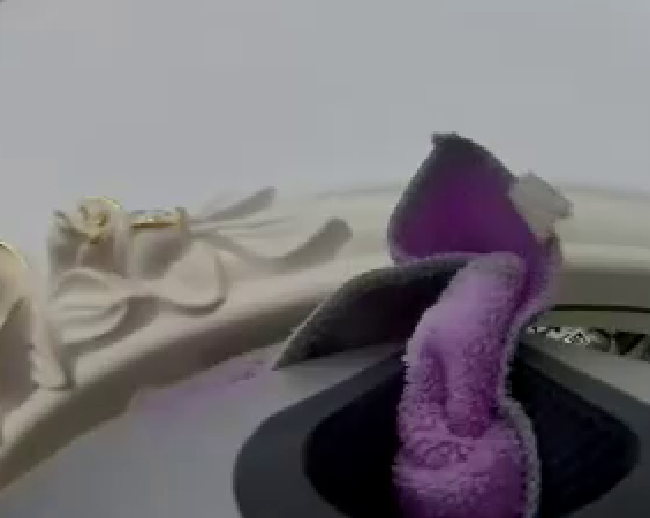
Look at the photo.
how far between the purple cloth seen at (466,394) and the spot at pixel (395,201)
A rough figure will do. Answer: 7 cm
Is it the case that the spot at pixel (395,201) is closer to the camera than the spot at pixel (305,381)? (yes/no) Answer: no
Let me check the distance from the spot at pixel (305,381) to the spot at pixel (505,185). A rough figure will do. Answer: 8 cm
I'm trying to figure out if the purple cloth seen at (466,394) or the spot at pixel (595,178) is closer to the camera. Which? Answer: the purple cloth seen at (466,394)
